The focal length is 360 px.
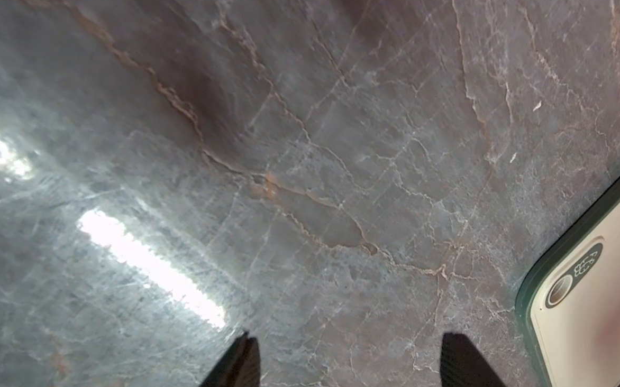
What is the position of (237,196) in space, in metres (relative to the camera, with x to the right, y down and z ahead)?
(-0.026, 0.000, 0.137)

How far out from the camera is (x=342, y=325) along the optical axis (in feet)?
0.639

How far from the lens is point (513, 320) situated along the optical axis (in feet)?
0.913

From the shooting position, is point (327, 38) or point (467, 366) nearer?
point (467, 366)

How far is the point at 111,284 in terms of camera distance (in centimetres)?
13.5

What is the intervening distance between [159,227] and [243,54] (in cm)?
6.2

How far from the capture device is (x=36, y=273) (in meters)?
0.124

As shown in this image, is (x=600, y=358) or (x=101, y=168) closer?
(x=101, y=168)

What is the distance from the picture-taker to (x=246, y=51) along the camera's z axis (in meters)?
0.114

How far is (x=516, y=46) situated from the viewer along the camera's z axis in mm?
154

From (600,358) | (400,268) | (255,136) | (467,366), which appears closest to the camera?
(467,366)

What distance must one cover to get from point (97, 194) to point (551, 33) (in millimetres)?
204

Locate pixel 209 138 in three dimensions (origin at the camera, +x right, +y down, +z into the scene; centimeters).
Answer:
(-3.3, -1.8, 12.3)

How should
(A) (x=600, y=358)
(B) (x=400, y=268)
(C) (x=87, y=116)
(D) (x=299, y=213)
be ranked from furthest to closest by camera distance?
1. (A) (x=600, y=358)
2. (B) (x=400, y=268)
3. (D) (x=299, y=213)
4. (C) (x=87, y=116)

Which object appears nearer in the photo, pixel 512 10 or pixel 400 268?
pixel 512 10

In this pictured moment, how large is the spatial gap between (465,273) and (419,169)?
0.092m

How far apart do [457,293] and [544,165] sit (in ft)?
0.305

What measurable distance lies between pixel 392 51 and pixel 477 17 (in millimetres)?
45

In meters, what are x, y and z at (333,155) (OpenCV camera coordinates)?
(0.010, -0.015, 0.144)

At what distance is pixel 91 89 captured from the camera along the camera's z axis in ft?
0.344

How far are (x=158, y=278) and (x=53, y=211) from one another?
4.0cm

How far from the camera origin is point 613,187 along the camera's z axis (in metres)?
0.251

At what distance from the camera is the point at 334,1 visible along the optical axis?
0.115m
